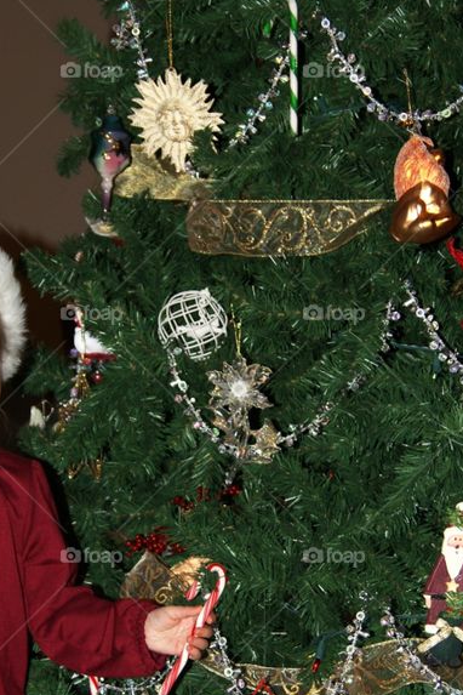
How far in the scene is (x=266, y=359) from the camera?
179cm

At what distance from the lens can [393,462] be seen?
68.6 inches

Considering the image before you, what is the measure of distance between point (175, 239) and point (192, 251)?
0.10m

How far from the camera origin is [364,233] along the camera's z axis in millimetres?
1683

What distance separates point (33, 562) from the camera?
1.59m

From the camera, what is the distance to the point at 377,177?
1.74 m

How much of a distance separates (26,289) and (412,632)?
7.14ft

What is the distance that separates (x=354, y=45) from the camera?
5.62ft

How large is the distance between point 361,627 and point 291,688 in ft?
0.40

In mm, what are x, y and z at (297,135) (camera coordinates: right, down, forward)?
(85, -270, 1751)

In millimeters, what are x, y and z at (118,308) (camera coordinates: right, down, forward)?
(-147, -49, 1745)

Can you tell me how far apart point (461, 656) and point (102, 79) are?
0.92 meters

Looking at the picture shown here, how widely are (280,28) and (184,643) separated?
2.56 ft

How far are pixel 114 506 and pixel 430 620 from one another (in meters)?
0.48

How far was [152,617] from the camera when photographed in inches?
61.2

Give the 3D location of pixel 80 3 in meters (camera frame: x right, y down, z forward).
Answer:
(-0.44, -1.00, 4.03)

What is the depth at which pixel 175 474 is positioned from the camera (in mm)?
1782

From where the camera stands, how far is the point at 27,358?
6.58ft
